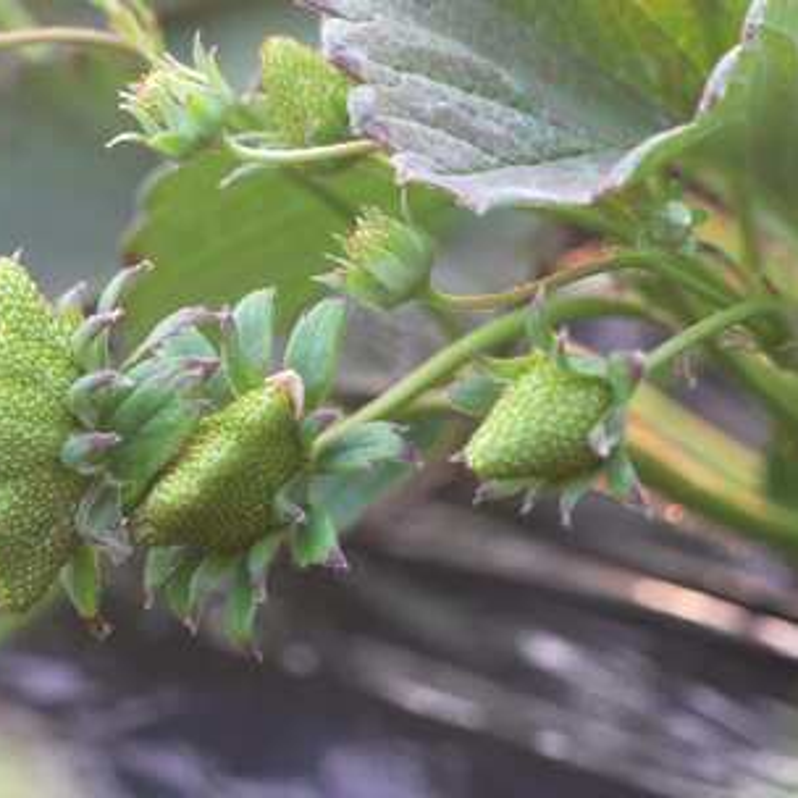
Out of the green leaf @ (242, 234) and the green unripe strawberry @ (14, 437), the one further from the camera is the green leaf.
